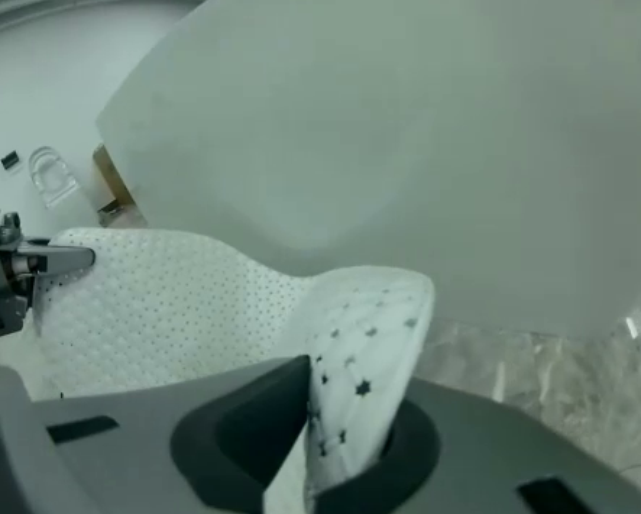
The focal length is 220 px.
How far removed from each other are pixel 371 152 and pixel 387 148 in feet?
0.073

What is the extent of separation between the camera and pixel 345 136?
265mm

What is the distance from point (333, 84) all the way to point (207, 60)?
0.214 meters

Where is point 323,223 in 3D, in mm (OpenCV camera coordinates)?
(5, -58, 375)

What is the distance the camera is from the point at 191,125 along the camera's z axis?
13.28 inches

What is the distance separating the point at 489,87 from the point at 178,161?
0.568m

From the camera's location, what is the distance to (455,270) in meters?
0.321

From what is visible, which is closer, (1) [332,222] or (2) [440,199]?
(2) [440,199]

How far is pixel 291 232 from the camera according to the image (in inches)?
16.49

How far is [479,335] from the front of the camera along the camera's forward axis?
0.356 m

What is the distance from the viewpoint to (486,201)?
0.238 metres

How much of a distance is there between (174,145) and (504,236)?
632mm

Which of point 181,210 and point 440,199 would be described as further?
point 181,210

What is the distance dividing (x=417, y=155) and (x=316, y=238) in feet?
0.734

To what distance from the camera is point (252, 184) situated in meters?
0.383

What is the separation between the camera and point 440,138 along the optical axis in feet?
0.711

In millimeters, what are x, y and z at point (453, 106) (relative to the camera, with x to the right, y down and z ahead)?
(147, -163, 187)

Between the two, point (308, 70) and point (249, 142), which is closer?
point (308, 70)

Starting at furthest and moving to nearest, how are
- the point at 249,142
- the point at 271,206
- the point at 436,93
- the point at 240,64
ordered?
the point at 271,206 > the point at 249,142 > the point at 240,64 > the point at 436,93

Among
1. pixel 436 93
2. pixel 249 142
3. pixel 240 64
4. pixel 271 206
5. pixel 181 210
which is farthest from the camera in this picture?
pixel 181 210

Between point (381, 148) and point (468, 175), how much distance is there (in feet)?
0.377

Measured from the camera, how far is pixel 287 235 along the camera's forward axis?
42.9cm

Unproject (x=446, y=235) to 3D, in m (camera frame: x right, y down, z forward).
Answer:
(0.184, -0.031, 0.293)
